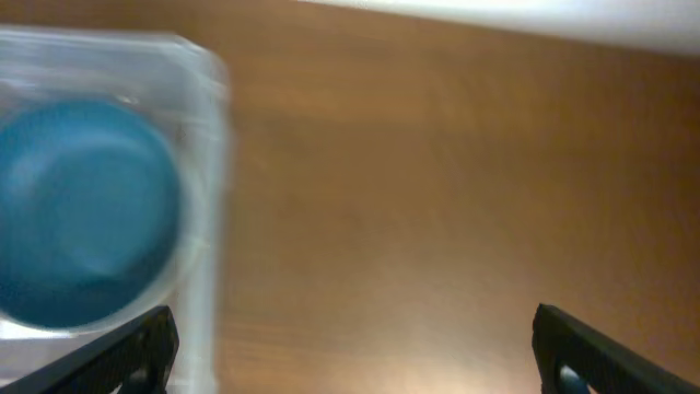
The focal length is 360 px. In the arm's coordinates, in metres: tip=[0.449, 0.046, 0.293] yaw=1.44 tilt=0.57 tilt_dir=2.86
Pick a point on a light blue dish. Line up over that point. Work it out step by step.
Light blue dish: pixel (91, 193)
Spot straight below the gripper: (320, 263)
Error right in the image ≈ -0.233 m
Error up in the image ≈ 0.068 m
Image right, in the arm's axes = (cos(yaw), sin(yaw)) = (cos(1.44), sin(1.44)) = (0.130, 0.991)
Image up, in the arm's axes = (-sin(yaw), cos(yaw)) = (-0.991, 0.130)
Move = error right × image right + error up × image up = -0.233 × (0.130, 0.991) + 0.068 × (-0.991, 0.130) = (-0.098, -0.222) m
New position = tip + move = (0.449, 0.046) + (-0.098, -0.222) = (0.351, -0.176) m
Distance to move = √((-0.098)² + (-0.222)²) = 0.243 m
Already lined up (within 0.02 m)? 0.243 ≥ 0.02, so no
